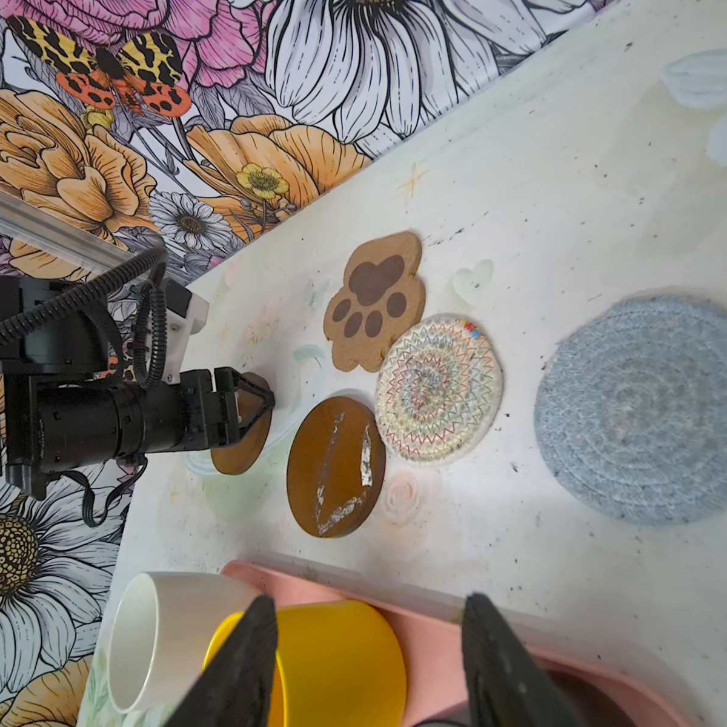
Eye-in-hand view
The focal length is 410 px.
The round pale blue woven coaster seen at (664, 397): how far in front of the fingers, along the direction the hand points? 11.1 centimeters.
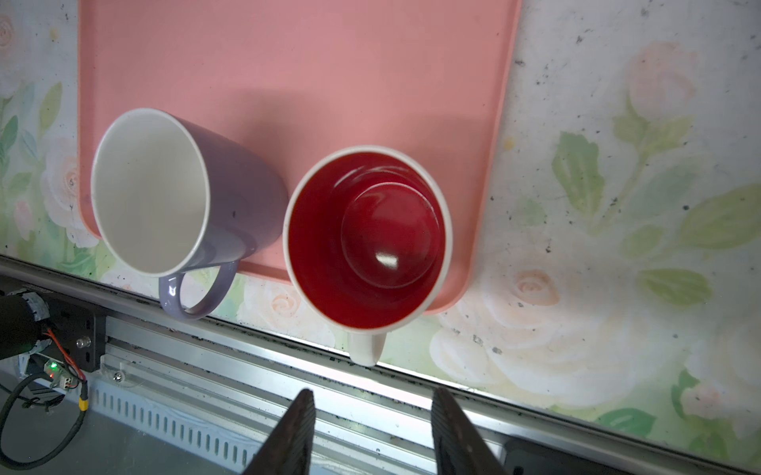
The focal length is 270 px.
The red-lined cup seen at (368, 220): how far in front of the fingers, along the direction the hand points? 13.2 centimeters.
